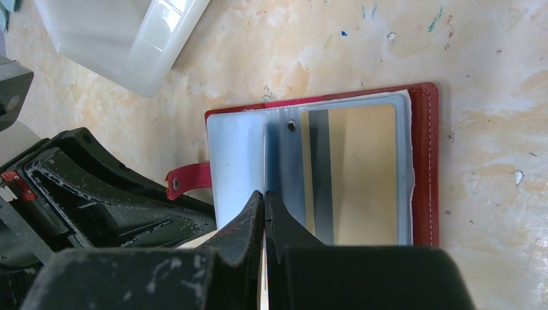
- What is the distance between the camera and the surface at column 477, row 54 (centimetres)? No need to be exact.
- 12 cm
- Tell me the distance between the surface at column 467, row 108 and the surface at column 271, row 44. I need it in centimetres. No need to be exact.
- 12 cm
- Depth to the surface at column 178, row 137, please. I need it in centimetres. No need to be exact.
- 25 cm
- does the surface at column 187, row 171 sit closer to the lens than the surface at column 467, row 108 does
Write 1 for yes and 0 for no.
- 0
